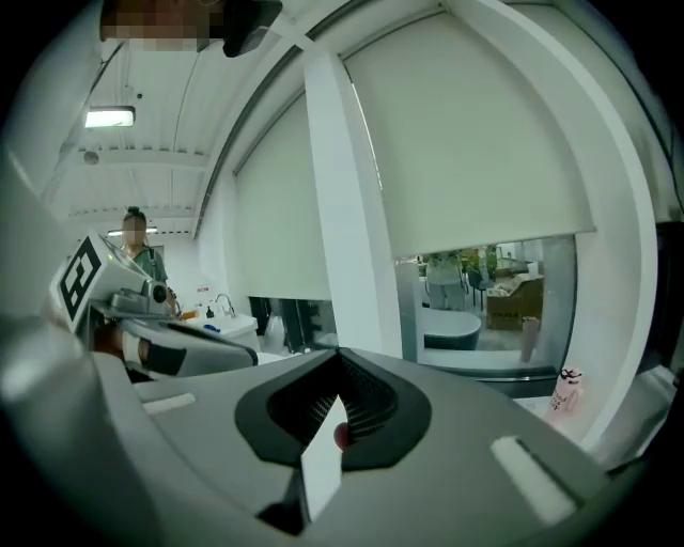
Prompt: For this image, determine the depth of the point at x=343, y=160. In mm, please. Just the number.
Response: 562

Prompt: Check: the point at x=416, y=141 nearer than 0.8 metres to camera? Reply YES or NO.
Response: YES

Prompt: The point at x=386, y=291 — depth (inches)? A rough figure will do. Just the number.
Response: 23

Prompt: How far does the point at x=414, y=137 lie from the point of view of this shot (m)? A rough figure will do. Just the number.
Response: 0.51

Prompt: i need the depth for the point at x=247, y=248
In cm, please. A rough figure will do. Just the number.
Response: 150

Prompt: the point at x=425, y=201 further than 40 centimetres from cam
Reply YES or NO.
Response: YES

